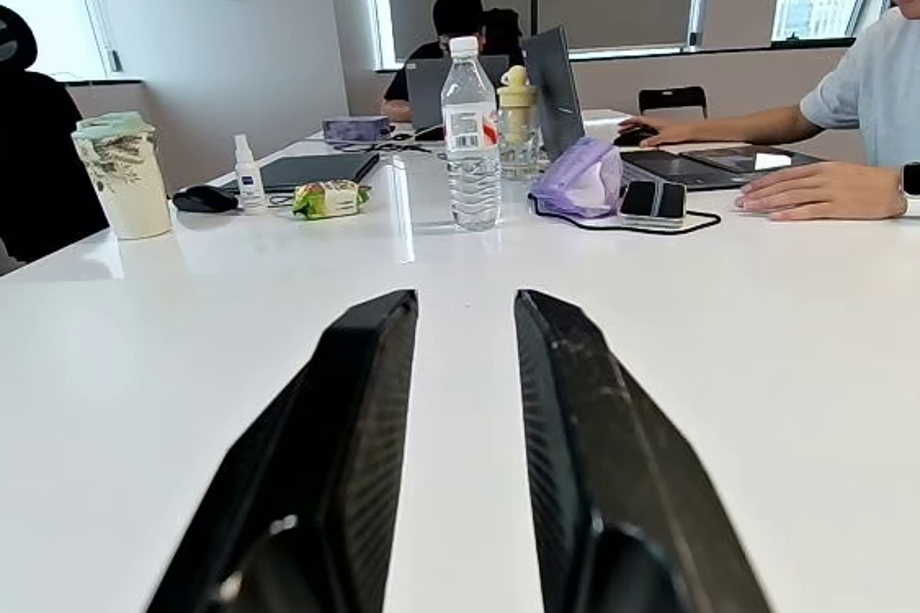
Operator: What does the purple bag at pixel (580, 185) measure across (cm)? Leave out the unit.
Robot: 10.0
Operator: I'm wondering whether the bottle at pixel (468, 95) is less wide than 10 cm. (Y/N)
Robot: Y.
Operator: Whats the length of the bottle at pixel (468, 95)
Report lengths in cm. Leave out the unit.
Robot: 21.5
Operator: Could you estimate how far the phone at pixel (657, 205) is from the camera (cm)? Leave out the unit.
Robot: 61.8
